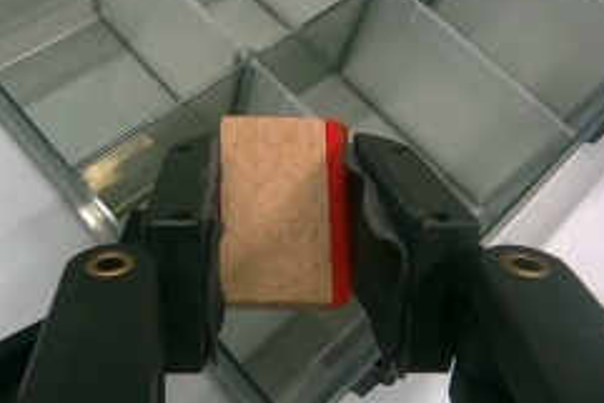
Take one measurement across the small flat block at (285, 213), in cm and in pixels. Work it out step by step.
Actual size ≈ 3.3 cm
Edge pixels: (284, 117), (287, 305)
Size in pixels = √((287 - 284)² + (305 - 117)²) = 188 px
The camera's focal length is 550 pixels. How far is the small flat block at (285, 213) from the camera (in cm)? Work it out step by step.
Distance from the camera = focal length × actual size / size in pixels = 550 × 3.3 / 188 = 9.7 cm
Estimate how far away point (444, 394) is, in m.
0.141
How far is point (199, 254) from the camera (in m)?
0.075
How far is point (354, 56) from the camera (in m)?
0.168
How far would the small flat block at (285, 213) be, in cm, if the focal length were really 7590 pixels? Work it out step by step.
Distance from the camera = focal length × actual size / size in pixels = 7590 × 3.3 / 188 = 133.2 cm
